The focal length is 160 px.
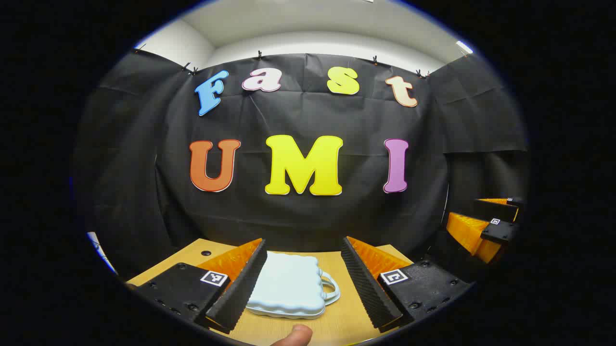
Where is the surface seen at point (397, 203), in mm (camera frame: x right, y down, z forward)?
(451, 162, 655)

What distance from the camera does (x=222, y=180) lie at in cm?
63.1

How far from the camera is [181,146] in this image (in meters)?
0.61

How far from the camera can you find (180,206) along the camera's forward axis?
59.9 centimetres

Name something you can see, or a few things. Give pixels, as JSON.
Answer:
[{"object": "table", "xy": [337, 322]}]

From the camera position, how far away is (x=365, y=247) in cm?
11.5

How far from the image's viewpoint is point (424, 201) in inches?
24.55

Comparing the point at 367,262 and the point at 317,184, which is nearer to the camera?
the point at 367,262

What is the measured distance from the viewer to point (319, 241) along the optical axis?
25.53 inches

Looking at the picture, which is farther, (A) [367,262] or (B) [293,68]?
(B) [293,68]

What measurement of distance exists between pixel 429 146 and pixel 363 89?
0.49m

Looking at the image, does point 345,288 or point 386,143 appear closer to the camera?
point 345,288

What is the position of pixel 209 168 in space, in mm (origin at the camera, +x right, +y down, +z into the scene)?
(-473, -33, 631)

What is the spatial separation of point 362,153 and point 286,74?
623 millimetres

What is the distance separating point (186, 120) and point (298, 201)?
822mm

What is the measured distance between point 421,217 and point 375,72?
998mm

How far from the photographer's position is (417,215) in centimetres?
63.3

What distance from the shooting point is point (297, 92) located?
0.65 meters
